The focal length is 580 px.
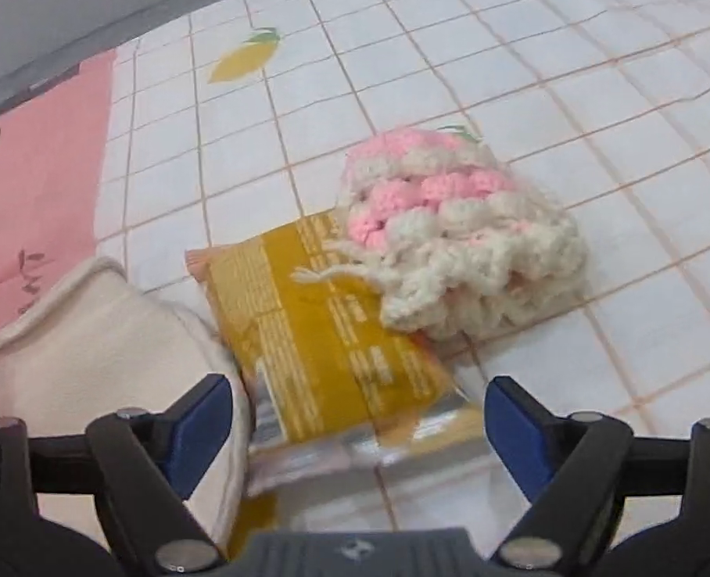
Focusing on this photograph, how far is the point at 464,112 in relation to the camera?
300 millimetres

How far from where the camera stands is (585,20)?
32.4cm

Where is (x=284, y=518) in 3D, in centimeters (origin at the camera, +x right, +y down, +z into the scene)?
(-2.6, 8.5, 20.3)

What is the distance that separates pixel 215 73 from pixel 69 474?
1.157 ft

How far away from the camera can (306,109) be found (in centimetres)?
33.2

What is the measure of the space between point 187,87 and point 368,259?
0.243 m

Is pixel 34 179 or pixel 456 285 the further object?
pixel 34 179

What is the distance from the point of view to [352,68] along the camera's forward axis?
345 millimetres

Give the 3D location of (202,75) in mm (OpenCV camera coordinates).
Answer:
(-107, -147, 381)

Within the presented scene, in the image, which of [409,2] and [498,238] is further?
[409,2]

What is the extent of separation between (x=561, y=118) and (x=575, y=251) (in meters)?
0.111

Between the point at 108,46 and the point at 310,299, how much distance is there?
4.790ft

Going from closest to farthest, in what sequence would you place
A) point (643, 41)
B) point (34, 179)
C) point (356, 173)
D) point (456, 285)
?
point (456, 285), point (356, 173), point (643, 41), point (34, 179)

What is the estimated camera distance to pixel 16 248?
0.326 m

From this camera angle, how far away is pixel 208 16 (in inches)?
16.85

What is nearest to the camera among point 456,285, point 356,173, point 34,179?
point 456,285

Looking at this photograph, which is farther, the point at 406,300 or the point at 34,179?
the point at 34,179

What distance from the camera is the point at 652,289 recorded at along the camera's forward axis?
0.720ft

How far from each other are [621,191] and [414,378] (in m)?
0.139

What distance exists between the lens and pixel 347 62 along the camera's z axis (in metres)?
0.351

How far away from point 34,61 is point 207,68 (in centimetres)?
143.5

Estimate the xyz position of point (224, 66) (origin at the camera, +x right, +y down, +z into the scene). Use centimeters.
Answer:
(-9.2, -15.4, 38.2)

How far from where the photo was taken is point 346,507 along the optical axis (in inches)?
7.98
